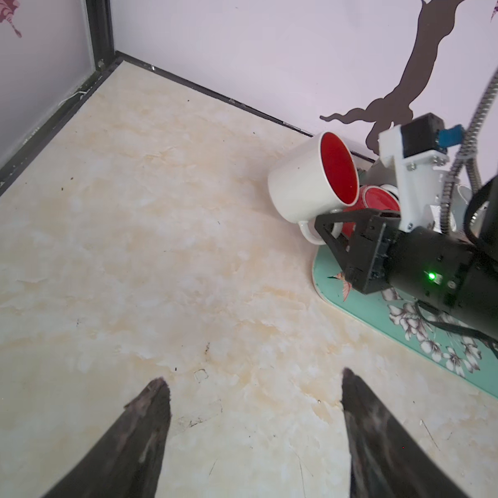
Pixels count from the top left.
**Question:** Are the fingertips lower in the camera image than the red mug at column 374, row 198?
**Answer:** Yes.

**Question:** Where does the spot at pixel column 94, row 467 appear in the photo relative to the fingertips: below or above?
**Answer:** Below.

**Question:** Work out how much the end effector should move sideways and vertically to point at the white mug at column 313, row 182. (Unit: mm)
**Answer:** Right 68 mm; up 2 mm.

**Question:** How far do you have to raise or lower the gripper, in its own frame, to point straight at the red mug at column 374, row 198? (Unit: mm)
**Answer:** Down 45 mm.

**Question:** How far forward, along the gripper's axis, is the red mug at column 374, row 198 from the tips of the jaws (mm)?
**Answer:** 325 mm.

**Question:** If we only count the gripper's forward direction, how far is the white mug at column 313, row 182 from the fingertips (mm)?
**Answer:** 240 mm.

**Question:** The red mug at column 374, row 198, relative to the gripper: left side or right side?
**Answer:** Right.

